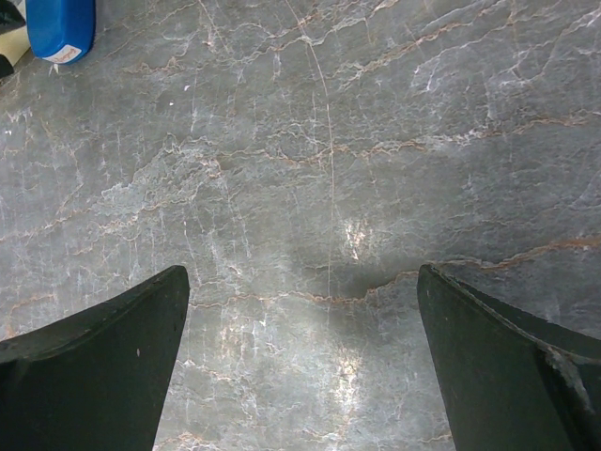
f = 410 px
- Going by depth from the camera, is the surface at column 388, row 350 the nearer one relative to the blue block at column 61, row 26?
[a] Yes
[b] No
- [a]
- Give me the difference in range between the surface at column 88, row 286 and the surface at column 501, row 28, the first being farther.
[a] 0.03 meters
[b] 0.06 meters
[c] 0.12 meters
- [c]
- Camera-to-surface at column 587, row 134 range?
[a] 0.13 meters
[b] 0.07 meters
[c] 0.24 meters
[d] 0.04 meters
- [a]
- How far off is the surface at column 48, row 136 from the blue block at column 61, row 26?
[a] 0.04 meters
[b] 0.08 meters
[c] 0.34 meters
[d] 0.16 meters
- [b]
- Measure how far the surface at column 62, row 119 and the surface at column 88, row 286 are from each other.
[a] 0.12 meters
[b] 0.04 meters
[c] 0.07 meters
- [a]
